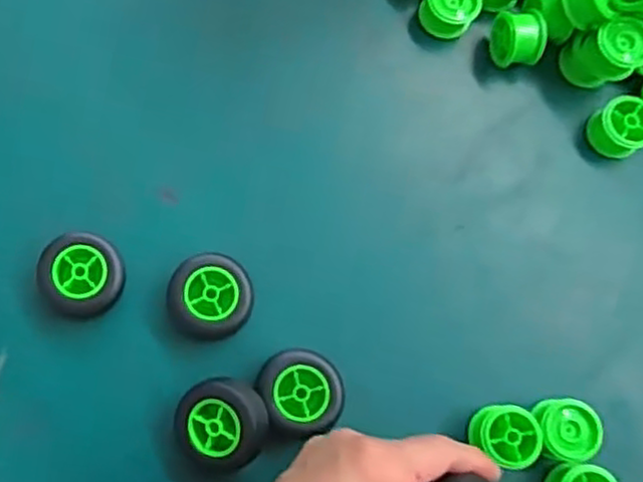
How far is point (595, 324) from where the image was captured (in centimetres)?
47.4

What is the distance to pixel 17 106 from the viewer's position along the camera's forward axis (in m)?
0.45

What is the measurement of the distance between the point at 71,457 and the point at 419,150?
283 mm

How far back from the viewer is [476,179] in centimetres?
48.1

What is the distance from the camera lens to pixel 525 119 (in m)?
0.50

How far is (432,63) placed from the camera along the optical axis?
501mm

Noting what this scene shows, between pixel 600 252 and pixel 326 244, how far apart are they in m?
0.16

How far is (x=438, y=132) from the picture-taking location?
1.602 feet

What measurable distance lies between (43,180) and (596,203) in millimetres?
339

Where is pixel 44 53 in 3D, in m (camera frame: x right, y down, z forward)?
(-0.180, -0.122, 0.458)

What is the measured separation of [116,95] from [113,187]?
63 millimetres

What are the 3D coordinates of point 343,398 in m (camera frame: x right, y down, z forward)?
(0.010, 0.088, 0.419)

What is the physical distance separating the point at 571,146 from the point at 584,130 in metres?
0.01

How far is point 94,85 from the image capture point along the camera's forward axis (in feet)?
1.53

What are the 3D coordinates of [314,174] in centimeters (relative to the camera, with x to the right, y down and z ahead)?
(-0.6, -4.3, 48.4)

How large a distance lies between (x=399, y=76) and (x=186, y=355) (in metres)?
0.23

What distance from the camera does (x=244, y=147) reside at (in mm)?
482

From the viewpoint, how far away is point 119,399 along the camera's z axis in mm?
416
